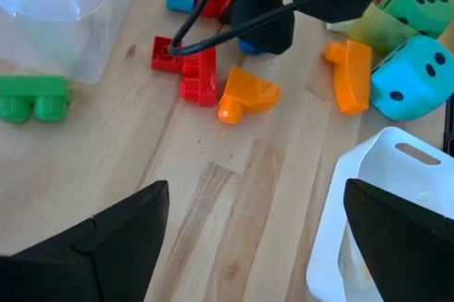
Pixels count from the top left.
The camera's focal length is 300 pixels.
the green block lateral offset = 202 millimetres to the left
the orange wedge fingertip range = 236 millimetres
